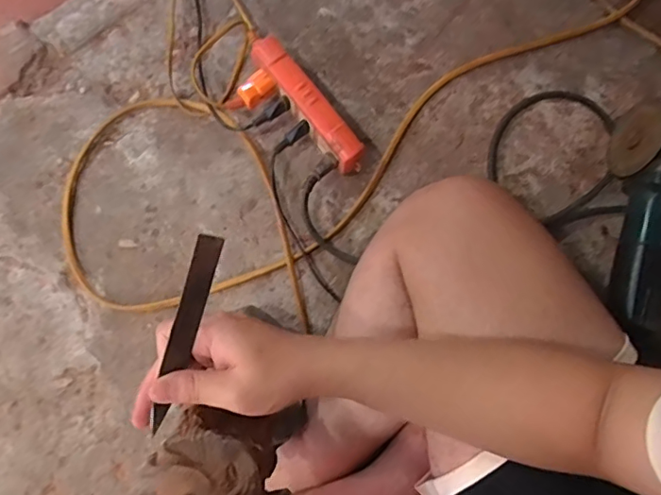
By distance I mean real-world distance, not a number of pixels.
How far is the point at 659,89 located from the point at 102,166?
71.9cm

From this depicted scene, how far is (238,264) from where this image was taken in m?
0.659

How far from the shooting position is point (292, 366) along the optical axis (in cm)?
35.8

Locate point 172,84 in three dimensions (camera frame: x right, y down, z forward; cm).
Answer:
(-20.7, -21.4, 69.3)

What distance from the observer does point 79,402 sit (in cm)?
66.5

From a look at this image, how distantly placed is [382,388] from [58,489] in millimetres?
499

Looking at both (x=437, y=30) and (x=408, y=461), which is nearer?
(x=408, y=461)

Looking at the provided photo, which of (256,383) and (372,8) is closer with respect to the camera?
(256,383)

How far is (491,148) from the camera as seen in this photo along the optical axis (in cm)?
67.8

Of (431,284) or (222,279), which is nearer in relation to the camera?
(431,284)

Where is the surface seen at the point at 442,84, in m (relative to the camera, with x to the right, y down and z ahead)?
(0.144, -0.210, 0.681)

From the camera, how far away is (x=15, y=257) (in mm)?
676

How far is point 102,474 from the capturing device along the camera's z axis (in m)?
0.654

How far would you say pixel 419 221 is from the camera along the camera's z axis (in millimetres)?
497

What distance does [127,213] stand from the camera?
26.77 inches

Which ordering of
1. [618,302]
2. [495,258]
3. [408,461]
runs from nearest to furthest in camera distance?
[495,258]
[408,461]
[618,302]

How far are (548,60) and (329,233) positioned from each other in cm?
35.6

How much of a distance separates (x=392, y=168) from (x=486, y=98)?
5.81 inches

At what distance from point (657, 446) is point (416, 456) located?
257mm

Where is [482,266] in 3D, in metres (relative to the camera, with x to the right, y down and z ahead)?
(0.133, 0.017, 0.463)

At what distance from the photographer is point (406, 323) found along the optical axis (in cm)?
49.9

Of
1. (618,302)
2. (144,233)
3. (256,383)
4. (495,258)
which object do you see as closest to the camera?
(256,383)

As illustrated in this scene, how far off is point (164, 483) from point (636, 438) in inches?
12.67
